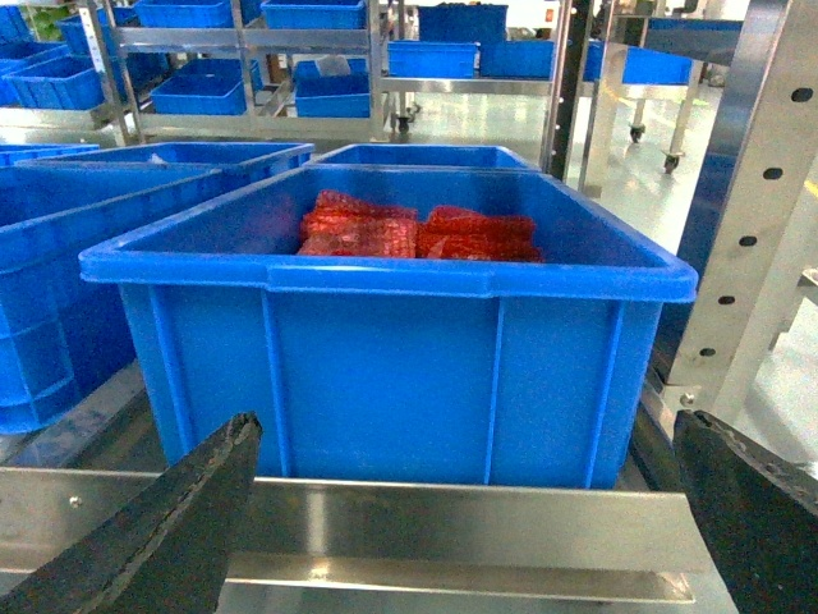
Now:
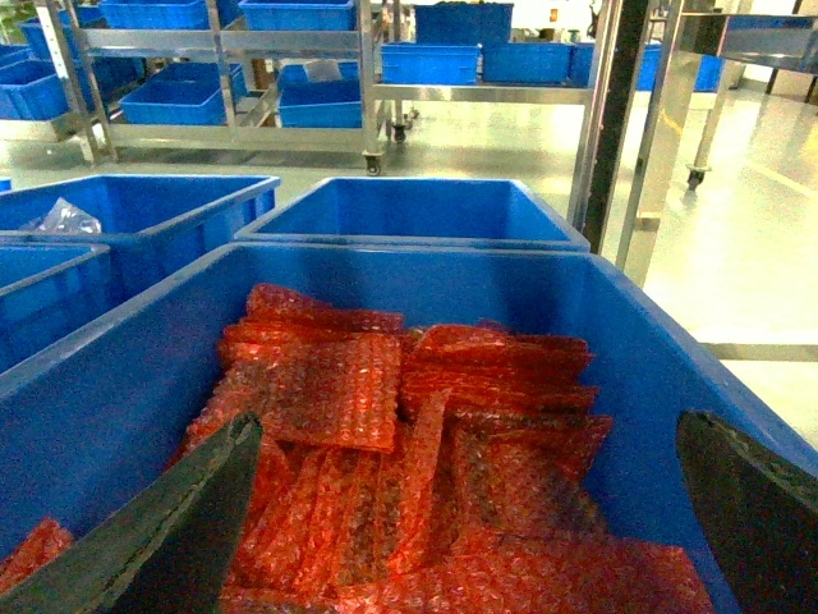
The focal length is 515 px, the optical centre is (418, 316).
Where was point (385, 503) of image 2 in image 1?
hidden
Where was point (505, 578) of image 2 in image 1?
hidden
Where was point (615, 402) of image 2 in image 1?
[544, 244]
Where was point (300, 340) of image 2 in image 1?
[352, 222]
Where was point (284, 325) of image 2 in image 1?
[341, 213]
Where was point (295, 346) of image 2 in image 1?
[349, 224]
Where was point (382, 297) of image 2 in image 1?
[402, 203]
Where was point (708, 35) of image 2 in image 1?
[633, 31]
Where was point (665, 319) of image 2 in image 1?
[569, 189]
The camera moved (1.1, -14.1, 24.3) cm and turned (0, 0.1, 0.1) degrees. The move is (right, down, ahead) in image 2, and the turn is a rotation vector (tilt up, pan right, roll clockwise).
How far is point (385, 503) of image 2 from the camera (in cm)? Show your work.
Match in image 1: hidden, so can't triangulate
Depth ≈ 28.7 cm
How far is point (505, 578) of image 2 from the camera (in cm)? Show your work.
Match in image 1: hidden, so can't triangulate
Depth ≈ 23.1 cm
